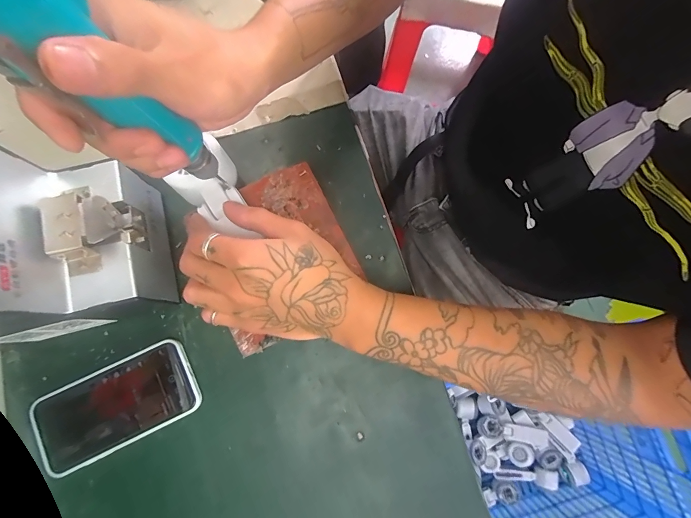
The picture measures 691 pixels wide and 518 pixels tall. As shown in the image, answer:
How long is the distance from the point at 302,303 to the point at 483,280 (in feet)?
1.029

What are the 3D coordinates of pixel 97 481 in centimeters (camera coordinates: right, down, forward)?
(-22.7, 20.4, 32.2)

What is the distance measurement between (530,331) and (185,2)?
506 millimetres

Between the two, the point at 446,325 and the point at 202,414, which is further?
the point at 202,414

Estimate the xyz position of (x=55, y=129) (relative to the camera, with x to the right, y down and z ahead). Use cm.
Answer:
(-14.1, -6.3, 17.1)

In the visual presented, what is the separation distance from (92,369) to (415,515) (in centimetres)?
33.5

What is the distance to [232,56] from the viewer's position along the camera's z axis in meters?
0.211

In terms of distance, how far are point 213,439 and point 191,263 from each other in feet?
0.586

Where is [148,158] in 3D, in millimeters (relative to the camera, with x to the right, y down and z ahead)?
(-115, -59, 206)

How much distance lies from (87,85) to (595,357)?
13.58 inches

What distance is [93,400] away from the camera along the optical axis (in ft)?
1.086

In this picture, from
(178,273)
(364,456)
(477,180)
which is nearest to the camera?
(364,456)

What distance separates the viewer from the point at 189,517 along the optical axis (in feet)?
1.062

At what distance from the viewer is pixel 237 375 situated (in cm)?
34.8

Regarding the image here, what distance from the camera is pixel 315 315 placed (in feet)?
0.881

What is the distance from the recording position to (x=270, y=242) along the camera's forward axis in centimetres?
26.3

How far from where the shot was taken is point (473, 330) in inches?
10.64

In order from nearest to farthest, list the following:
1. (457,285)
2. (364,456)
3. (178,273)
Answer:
(364,456) → (178,273) → (457,285)

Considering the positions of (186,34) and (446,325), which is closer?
(186,34)

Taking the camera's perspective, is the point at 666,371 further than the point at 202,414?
No

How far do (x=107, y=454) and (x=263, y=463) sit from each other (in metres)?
0.142

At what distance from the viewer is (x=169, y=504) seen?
325 millimetres

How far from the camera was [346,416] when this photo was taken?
33.5 centimetres
